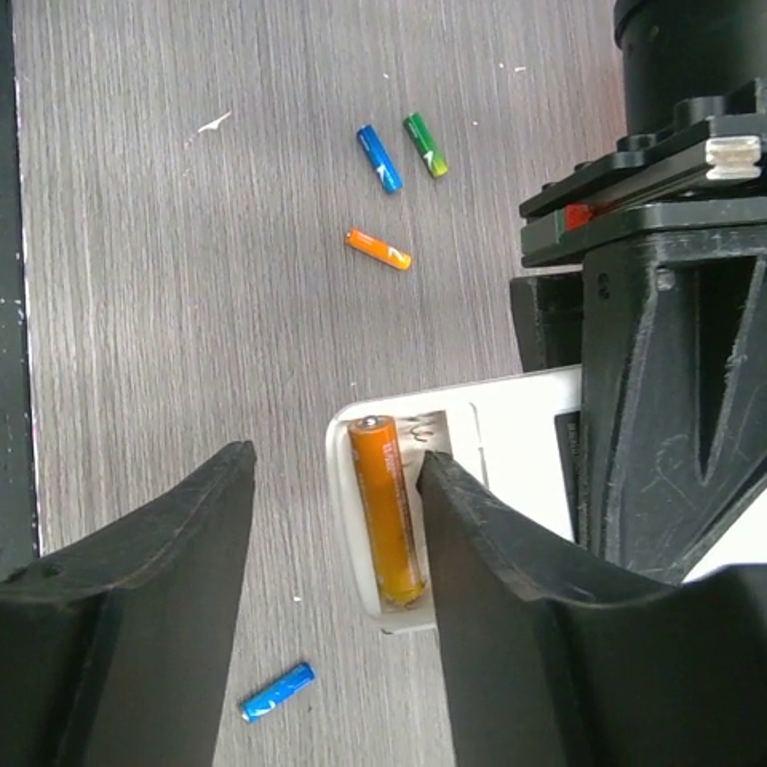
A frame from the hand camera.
End to end, the slim orange battery at (371, 435) spans about 4.2 centimeters.
Depth-wise, of the slim orange battery at (371, 435) and the blue battery at (368, 136), the nearer is the slim orange battery.
